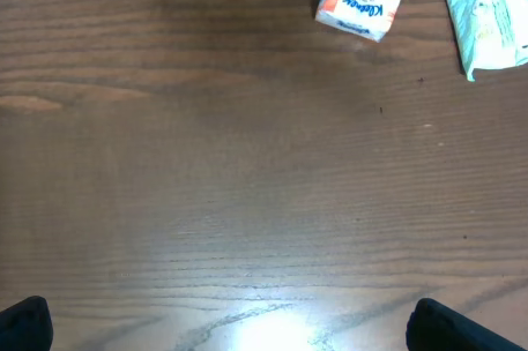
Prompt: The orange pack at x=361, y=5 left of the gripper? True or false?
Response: false

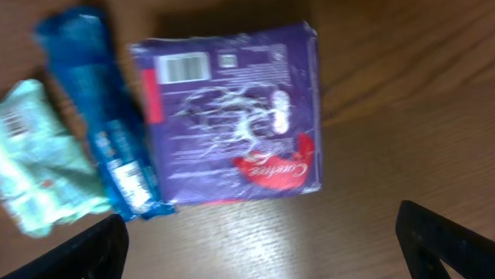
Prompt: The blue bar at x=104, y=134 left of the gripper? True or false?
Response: true

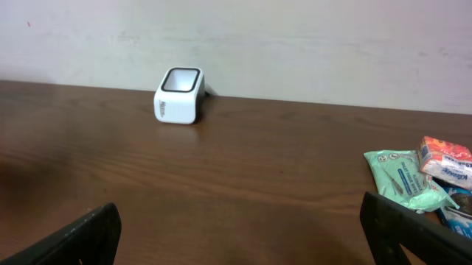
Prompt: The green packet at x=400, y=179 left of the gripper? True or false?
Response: false

